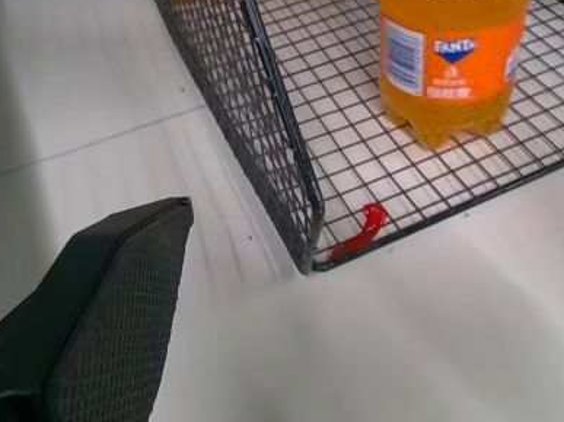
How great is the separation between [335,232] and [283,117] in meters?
0.099

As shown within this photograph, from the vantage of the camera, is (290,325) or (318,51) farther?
(318,51)

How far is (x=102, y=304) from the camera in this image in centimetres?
7.1

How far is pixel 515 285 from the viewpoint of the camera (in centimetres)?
22.3

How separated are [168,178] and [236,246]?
0.055m

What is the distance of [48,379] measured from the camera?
0.061 metres

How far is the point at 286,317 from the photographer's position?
226 mm

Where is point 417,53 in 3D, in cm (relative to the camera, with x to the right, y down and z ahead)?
(5.4, -6.3, 22.4)

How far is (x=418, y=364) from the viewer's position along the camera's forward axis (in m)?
0.209

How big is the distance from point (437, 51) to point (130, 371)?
18.3cm

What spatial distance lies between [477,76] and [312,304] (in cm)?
11.3

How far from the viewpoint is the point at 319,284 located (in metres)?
0.234

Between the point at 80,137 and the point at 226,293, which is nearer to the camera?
the point at 226,293

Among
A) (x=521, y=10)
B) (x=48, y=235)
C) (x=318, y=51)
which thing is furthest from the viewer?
(x=318, y=51)

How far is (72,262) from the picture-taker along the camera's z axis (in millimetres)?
76

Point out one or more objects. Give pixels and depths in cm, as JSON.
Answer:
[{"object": "bottle", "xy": [451, 37], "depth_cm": 21.3}]

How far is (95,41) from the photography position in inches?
14.10

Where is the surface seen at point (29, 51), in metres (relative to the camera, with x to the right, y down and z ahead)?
(-0.153, -0.098, 0.357)
